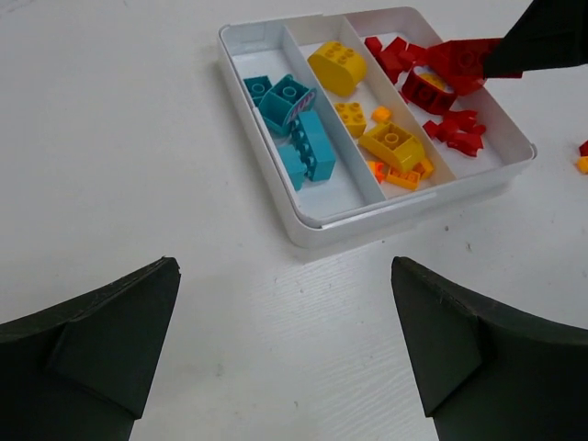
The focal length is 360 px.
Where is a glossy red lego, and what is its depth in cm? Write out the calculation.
Position in the image: (434, 100)
Edge pixels: (407, 79), (449, 108)
Apparent size = sqrt((449 - 407)**2 + (108 - 79)**2) = 51 px
Actual size ~ 6.0 cm
Distance = focal length * actual size / apparent size = 360 * 6.0 / 51 = 42.4 cm
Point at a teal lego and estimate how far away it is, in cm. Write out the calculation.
Position in the image: (288, 98)
Edge pixels: (269, 89), (297, 113)
Apparent size = sqrt((297 - 269)**2 + (113 - 89)**2) = 37 px
Actual size ~ 3.7 cm
Distance = focal length * actual size / apparent size = 360 * 3.7 / 37 = 36.0 cm
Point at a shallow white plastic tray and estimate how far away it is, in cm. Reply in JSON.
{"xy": [248, 57], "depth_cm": 42.9}
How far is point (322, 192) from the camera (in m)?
0.35
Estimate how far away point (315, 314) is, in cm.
30.2
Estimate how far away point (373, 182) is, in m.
0.33
